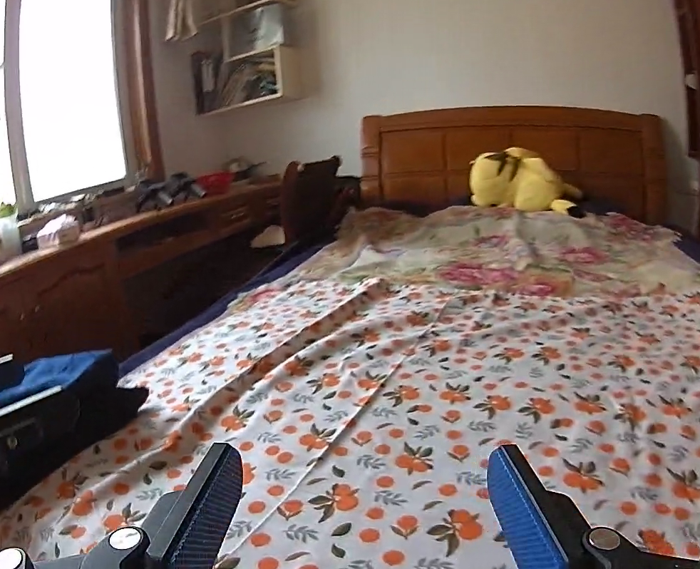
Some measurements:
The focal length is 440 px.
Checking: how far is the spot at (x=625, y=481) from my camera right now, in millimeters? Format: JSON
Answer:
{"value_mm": 275}
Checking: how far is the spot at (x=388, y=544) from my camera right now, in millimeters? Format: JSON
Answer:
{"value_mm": 262}
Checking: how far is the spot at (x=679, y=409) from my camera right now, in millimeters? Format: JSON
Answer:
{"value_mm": 348}
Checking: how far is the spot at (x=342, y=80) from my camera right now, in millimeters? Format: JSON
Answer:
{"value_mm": 2189}
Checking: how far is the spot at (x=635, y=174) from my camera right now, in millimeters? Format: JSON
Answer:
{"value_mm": 1652}
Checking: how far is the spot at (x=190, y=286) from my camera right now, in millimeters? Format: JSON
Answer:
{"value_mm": 1648}
